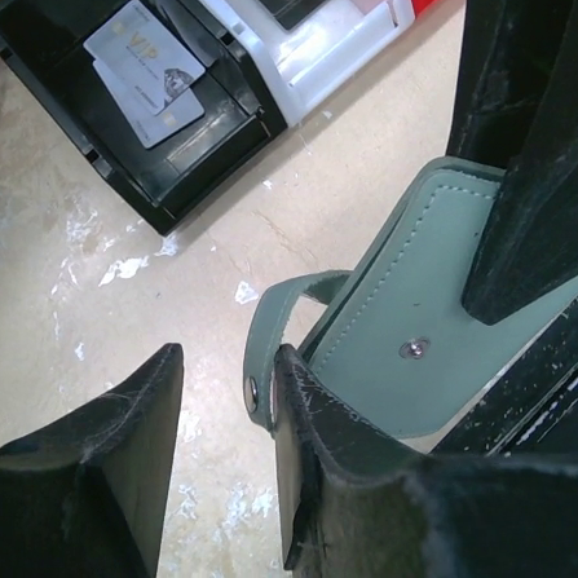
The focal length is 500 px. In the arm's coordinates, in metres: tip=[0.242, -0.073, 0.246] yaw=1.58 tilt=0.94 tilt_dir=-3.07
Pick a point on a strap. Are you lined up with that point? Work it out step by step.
Strap: pixel (274, 307)
Where the gripper would land if it went straight down: (266, 338)
Offset right in the picture ≈ 0.013 m
Offset up in the picture ≈ 0.014 m
Picture right, in the arm's axes = (cos(yaw), sin(yaw)) = (cos(1.58), sin(1.58)) = (-0.009, 1.000)
Picture up, in the arm's axes = (-sin(yaw), cos(yaw)) = (-1.000, -0.009)
Move = offset right * picture right + offset up * picture up = 0.013 * (-0.009, 1.000) + 0.014 * (-1.000, -0.009) = (-0.014, 0.013) m
Target = tip + move = (0.242, -0.073) + (-0.014, 0.013) = (0.228, -0.060) m
Length of the move = sqrt((-0.014)^2 + 0.013^2) = 0.019 m
Lined up (within 0.02 m)? 0.019 < 0.02, so yes
